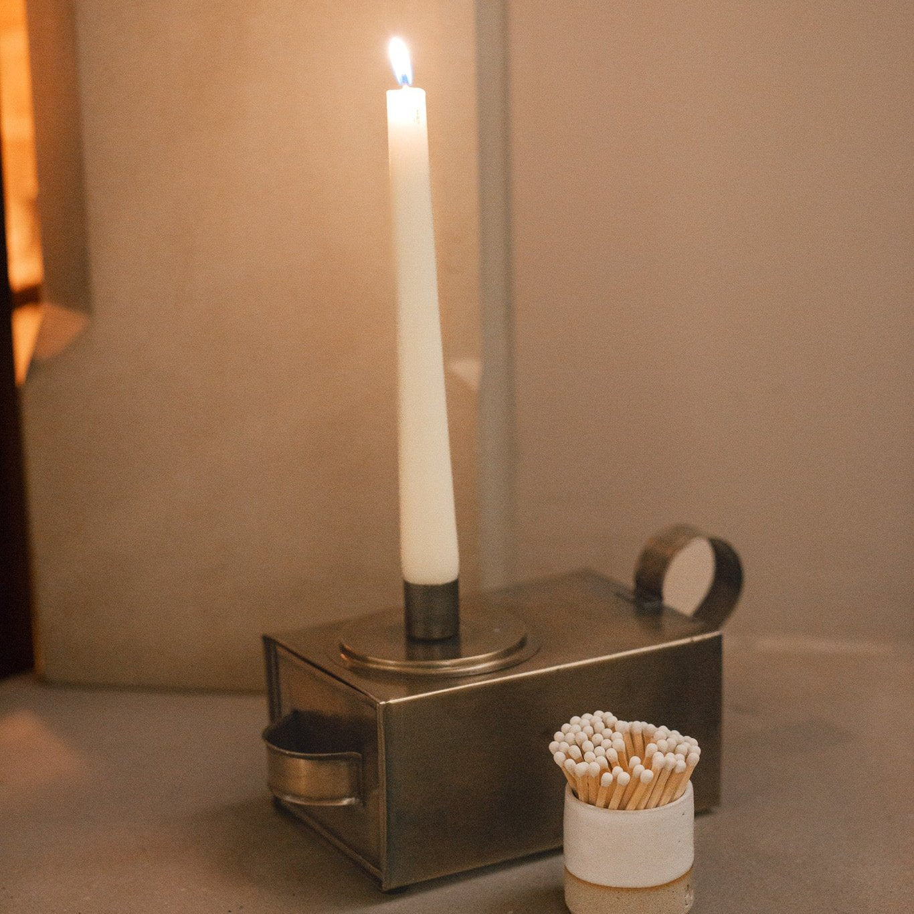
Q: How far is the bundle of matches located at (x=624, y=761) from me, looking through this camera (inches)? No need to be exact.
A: About 28 inches.
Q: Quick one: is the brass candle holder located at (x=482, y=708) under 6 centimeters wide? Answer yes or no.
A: no
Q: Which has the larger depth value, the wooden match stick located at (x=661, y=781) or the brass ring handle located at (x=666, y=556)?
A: The brass ring handle is more distant.
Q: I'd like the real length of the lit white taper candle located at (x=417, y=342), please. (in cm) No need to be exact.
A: I'd guess 22 centimeters.
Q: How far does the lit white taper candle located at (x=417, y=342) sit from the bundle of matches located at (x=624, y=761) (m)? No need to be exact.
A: Looks like 0.19 meters.
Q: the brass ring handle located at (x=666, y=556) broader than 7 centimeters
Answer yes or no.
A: no
